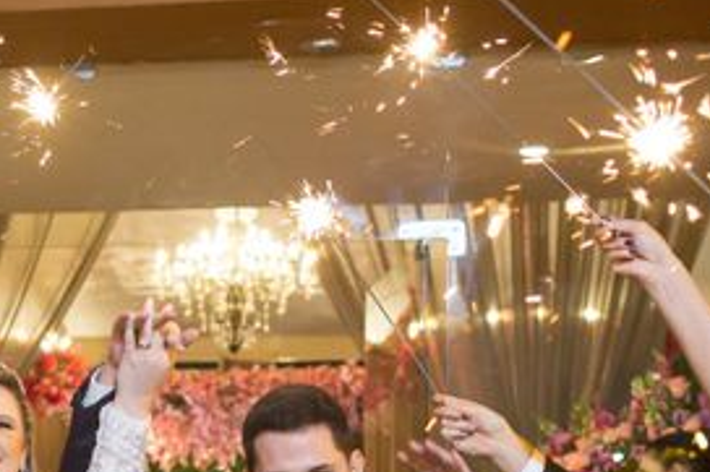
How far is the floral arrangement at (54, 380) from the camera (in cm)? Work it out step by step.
Endpoints: (73, 350), (33, 408)
Real span ≈ 17.7 cm
Span in pixels = √((73 - 33)² + (408 - 350)²) = 70 px
Focal length ≈ 1520 px
Depth = focal length · real span / span in pixels = 1520 · 17.7 / 70 = 384.3 cm
